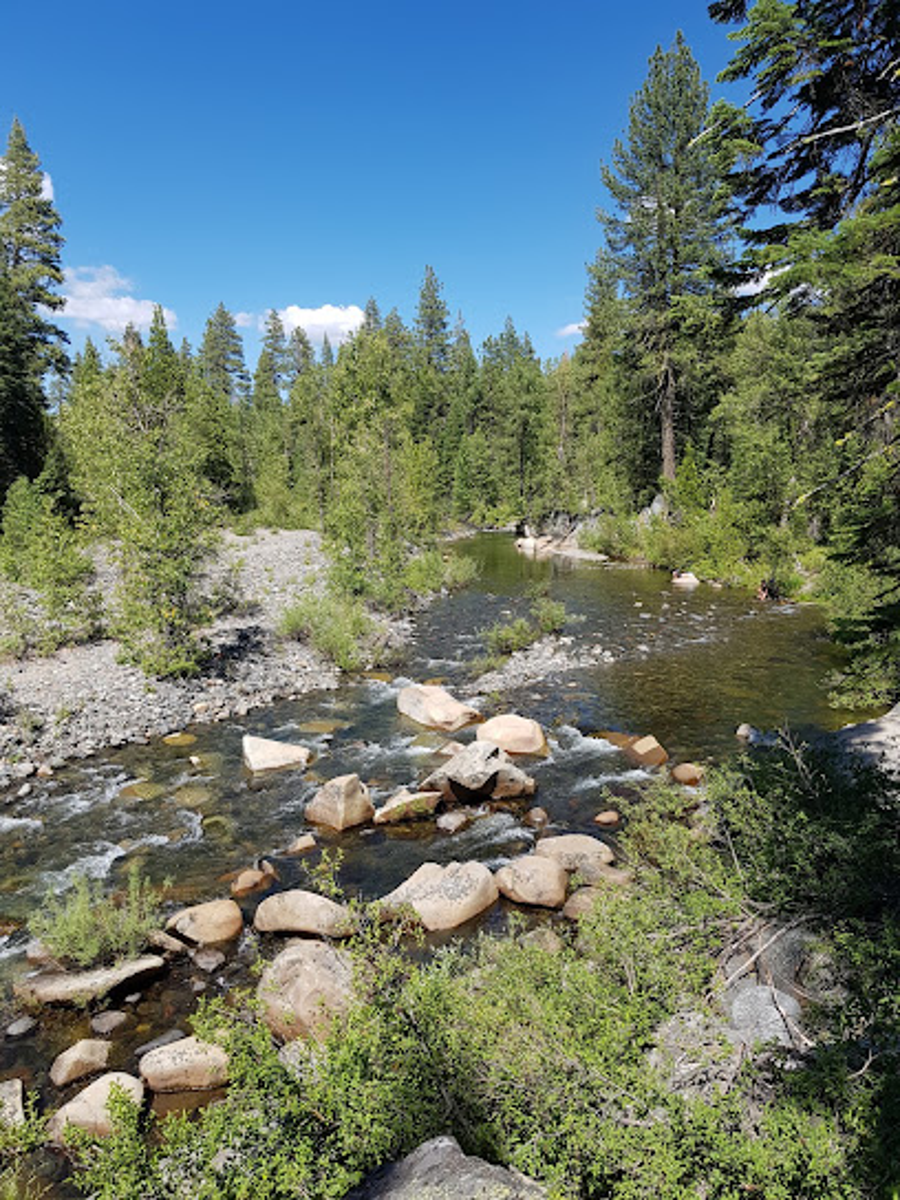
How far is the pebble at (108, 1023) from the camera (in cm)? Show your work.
Edge pixels: (94, 1032), (123, 1011)
True size ≈ 35.7 cm
Apparent size = √((123 - 94)² + (1032 - 1011)²) = 36 px
Focal length ≈ 670 px
Depth = focal length × true size / apparent size = 670 × 35.7 / 36 = 664.4 cm
